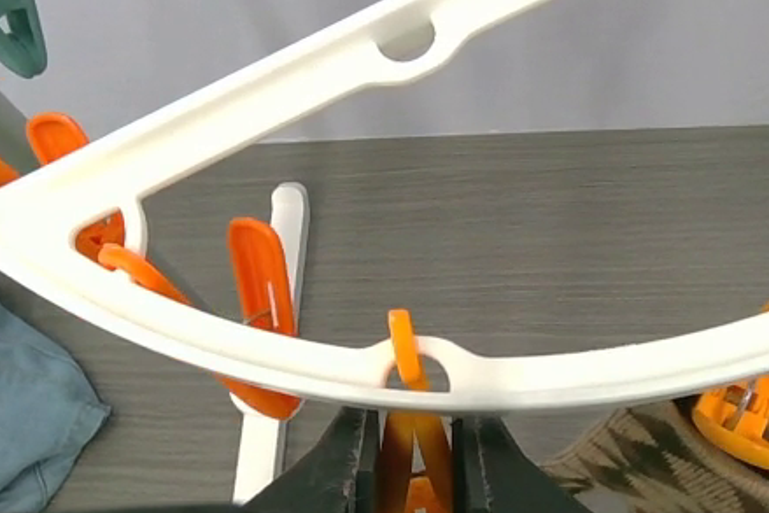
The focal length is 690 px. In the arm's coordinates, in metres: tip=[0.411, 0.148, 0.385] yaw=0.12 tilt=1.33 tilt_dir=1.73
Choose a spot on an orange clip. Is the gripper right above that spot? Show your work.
Orange clip: at (414, 503)
Spot straight below the gripper: (429, 414)
Gap right in the picture ≈ -0.001 m
Gap up in the picture ≈ -0.020 m
Picture right, in the arm's axes = (cos(yaw), sin(yaw)) = (cos(0.12), sin(0.12)) = (0.993, 0.120)
Picture up, in the arm's axes = (-sin(yaw), cos(yaw)) = (-0.120, 0.993)
Move = gap right × picture right + gap up × picture up = -0.001 × (0.993, 0.120) + (-0.020) × (-0.120, 0.993) = (0.001, -0.020) m
Goal = tip + move = (0.411, 0.148) + (0.001, -0.020) = (0.412, 0.128) m
Length of the move = √(0.001² + (-0.020)²) = 0.02002 m
Lined up (within 0.02 m)? 0.02002 ≥ 0.02, so no
